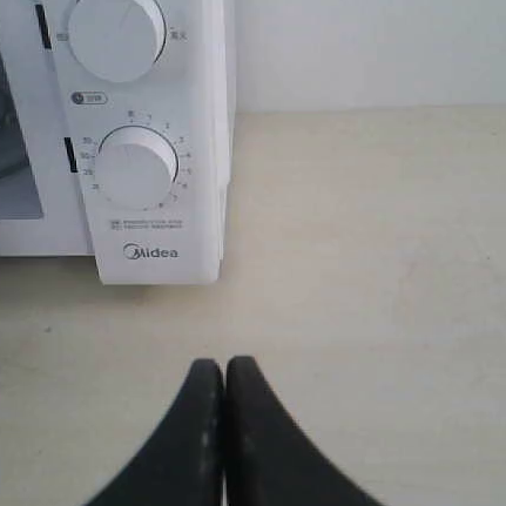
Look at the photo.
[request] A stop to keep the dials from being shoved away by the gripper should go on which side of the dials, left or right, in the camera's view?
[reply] left
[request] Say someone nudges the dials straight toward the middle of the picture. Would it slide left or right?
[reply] right
